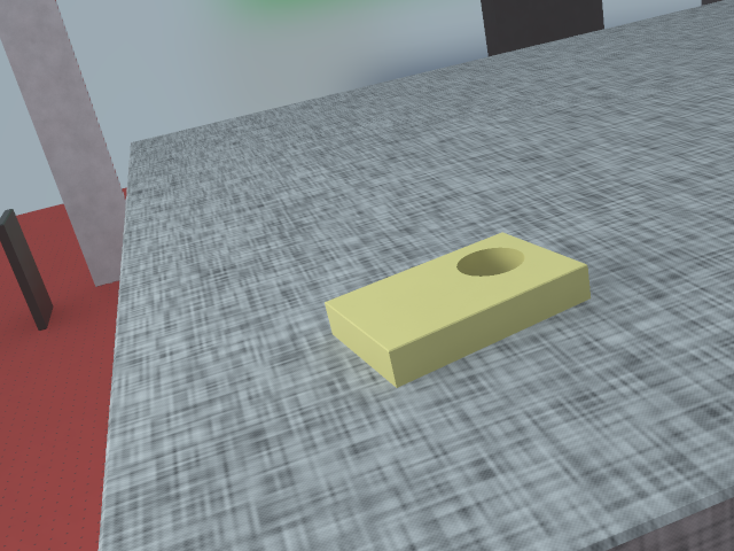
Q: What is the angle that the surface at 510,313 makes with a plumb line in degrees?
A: 0
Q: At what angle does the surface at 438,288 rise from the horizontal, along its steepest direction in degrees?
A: 0
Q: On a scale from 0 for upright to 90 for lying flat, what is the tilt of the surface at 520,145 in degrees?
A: 90
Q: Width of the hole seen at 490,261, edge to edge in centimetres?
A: 3.2
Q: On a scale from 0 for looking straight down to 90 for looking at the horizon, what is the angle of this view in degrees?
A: 67
